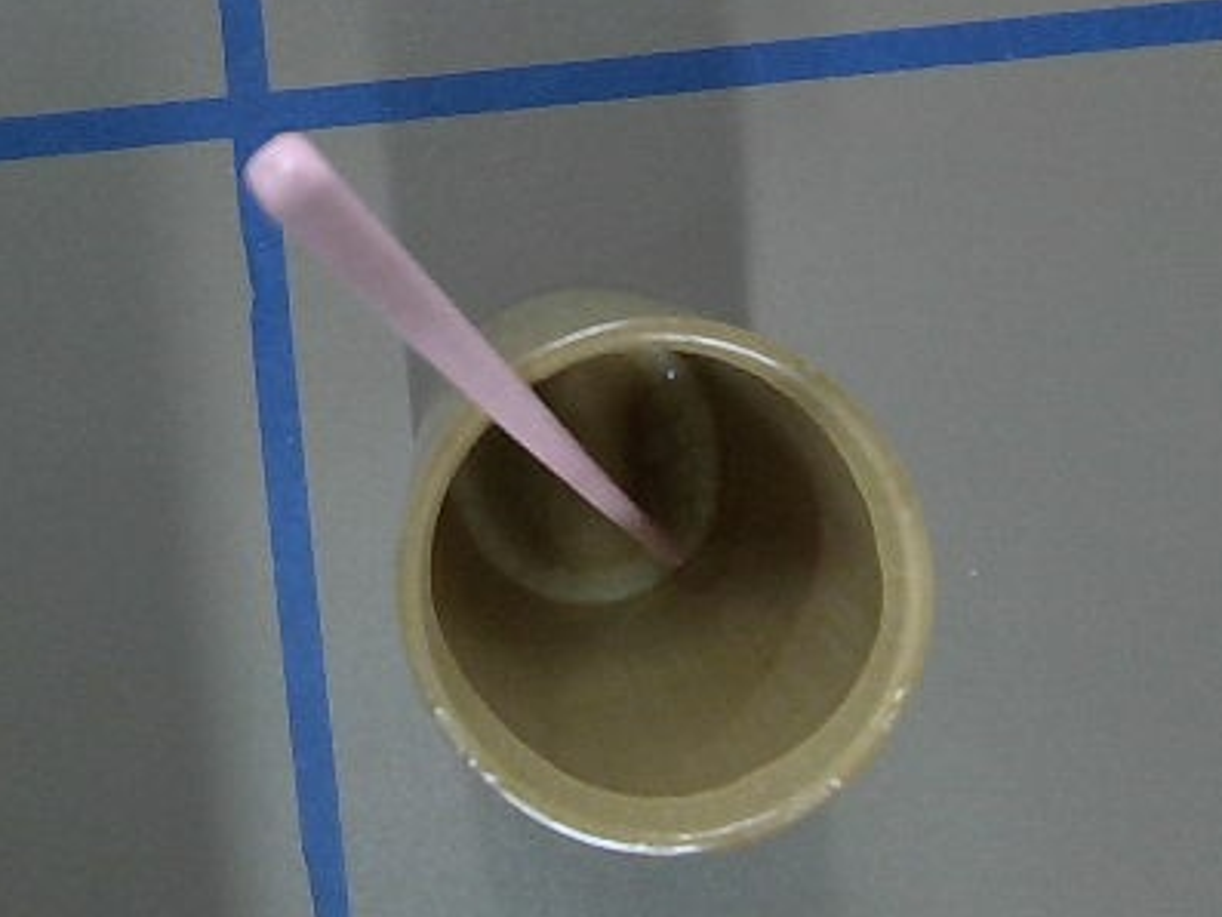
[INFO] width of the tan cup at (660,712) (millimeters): 80
